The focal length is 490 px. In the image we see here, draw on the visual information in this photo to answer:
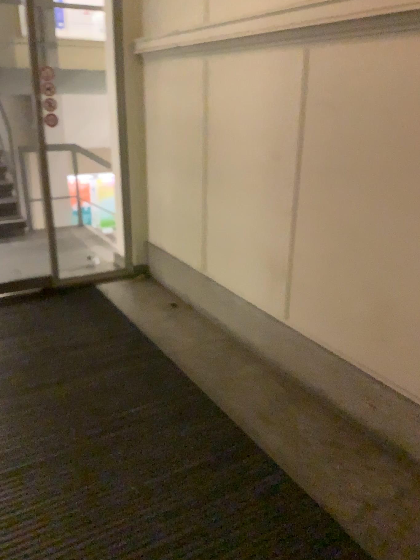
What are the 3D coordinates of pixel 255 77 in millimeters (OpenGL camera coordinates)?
(237, 1063, -2575)

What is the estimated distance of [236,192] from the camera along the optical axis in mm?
2901

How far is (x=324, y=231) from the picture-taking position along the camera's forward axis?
2317 mm

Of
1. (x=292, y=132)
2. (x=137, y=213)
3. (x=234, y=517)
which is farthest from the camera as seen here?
(x=137, y=213)

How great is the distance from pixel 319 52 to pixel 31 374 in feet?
7.18

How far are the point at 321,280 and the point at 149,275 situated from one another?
2.15 m

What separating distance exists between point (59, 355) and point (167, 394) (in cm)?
78

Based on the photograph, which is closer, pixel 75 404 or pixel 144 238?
pixel 75 404

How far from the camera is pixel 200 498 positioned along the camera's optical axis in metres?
1.91

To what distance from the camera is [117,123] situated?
13.6ft

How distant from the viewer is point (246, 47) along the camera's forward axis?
8.50 ft

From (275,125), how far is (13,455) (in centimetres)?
196

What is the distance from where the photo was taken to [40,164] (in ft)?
11.7

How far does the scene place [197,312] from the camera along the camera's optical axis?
3.54 metres

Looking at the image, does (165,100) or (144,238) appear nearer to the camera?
(165,100)

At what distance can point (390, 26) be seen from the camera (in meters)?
1.82

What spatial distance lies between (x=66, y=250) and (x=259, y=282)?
2711mm

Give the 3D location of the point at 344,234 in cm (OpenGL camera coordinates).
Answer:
(60, 21, -220)

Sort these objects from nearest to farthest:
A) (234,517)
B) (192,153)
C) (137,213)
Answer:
(234,517), (192,153), (137,213)

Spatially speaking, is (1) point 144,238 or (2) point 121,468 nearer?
(2) point 121,468

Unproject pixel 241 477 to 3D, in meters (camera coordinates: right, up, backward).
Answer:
(0.13, -0.80, -2.01)

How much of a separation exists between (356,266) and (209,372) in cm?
106

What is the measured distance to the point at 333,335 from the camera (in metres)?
2.38
